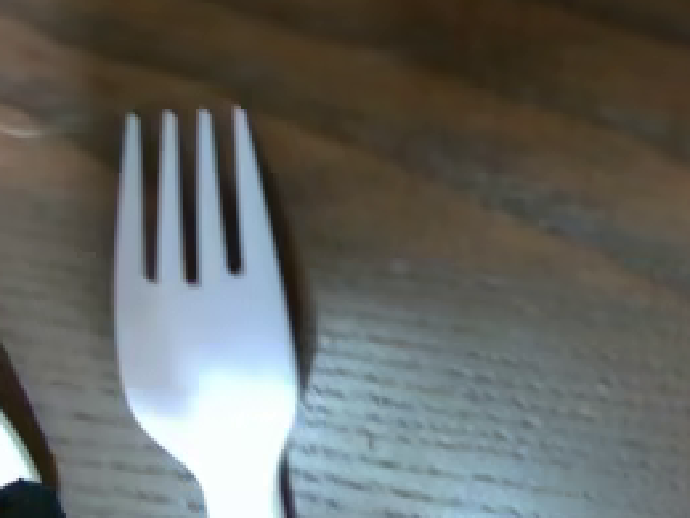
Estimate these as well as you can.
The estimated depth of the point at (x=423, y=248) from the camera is 13 centimetres.
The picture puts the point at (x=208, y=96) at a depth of 13 centimetres.
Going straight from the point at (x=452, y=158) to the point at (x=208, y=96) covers 4 centimetres.
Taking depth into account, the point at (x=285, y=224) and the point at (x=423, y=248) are 2 centimetres apart.
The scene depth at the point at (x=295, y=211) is 13 centimetres.
